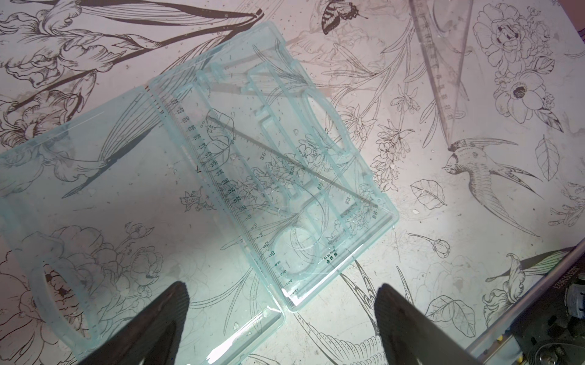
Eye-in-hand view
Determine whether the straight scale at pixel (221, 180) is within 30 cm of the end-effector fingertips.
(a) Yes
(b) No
(a)

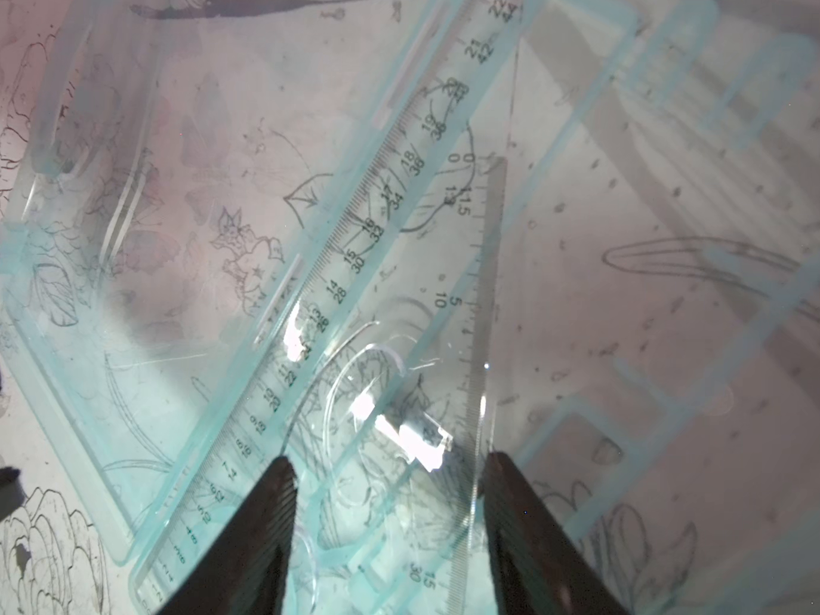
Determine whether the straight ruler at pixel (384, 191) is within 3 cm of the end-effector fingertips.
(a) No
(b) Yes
(a)

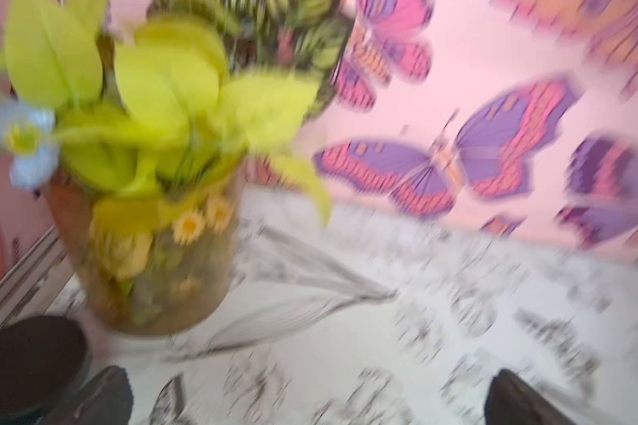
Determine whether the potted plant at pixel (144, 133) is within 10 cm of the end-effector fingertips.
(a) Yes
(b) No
(b)

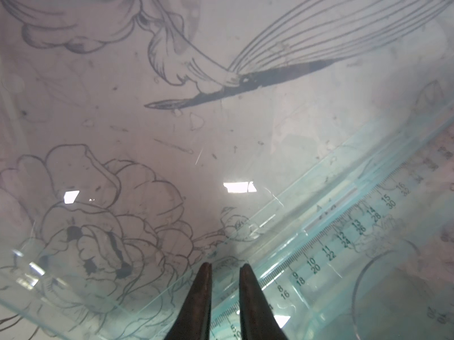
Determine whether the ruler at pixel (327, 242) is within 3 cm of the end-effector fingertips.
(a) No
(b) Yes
(a)

